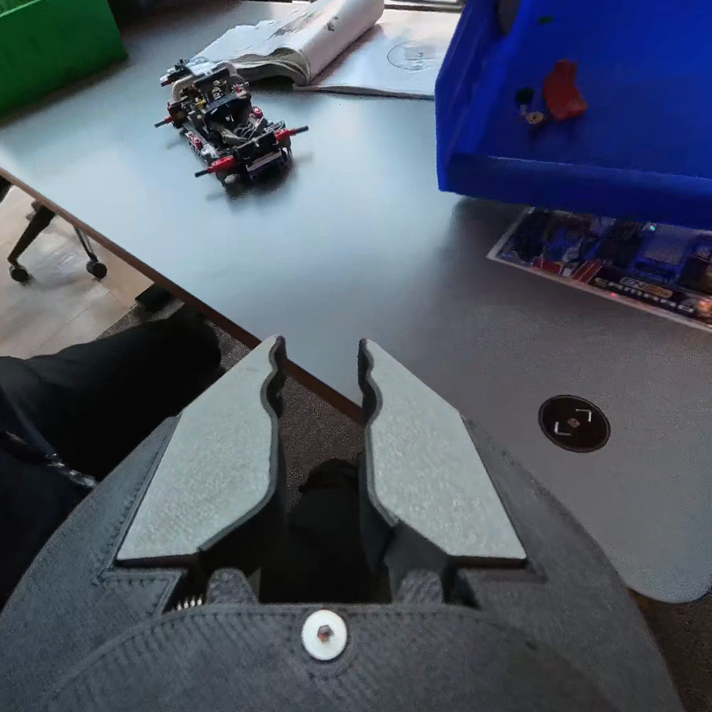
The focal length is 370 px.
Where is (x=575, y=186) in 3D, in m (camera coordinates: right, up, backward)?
(0.138, 0.107, -0.261)

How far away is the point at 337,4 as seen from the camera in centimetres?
53.5

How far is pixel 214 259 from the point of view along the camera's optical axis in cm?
33.6

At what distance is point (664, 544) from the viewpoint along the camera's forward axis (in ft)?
0.60

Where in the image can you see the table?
[311, 247]

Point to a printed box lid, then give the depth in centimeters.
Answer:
[648, 271], 27.8 centimeters

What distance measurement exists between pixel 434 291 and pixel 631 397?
0.14 meters

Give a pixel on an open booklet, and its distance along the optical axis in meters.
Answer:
[311, 45], 0.491 meters

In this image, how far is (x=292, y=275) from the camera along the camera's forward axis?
1.030ft

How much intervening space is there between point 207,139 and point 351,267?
10.95 inches

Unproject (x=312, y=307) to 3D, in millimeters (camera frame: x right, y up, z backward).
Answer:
(-36, 36, -290)

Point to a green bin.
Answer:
(23, 45)

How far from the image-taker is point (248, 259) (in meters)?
0.33

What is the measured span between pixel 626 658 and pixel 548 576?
12 millimetres

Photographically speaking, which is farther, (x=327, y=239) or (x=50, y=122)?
(x=50, y=122)

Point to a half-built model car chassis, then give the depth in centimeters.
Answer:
(229,127), 41.0 centimeters

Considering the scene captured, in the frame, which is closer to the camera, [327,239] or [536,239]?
[536,239]

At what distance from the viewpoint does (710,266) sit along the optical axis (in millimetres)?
276

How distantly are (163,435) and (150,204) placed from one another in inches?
16.15

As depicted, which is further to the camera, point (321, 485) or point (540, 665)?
point (321, 485)

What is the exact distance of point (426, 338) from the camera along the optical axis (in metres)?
0.26

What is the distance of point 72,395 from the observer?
34.8 cm
